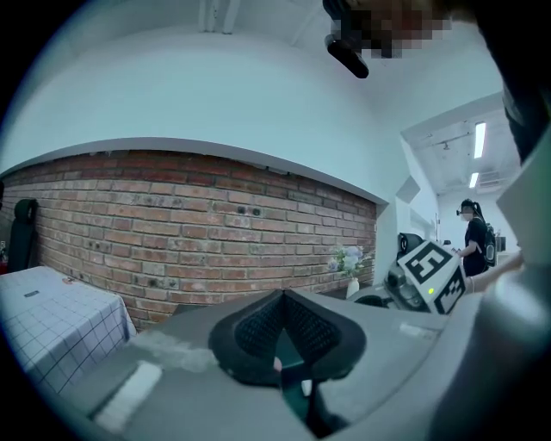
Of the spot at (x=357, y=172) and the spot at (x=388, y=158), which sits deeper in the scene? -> The spot at (x=388, y=158)
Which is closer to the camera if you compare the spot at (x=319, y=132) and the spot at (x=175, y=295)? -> The spot at (x=175, y=295)
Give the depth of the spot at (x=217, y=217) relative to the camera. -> About 20.6 inches
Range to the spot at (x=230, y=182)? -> About 21.8 inches
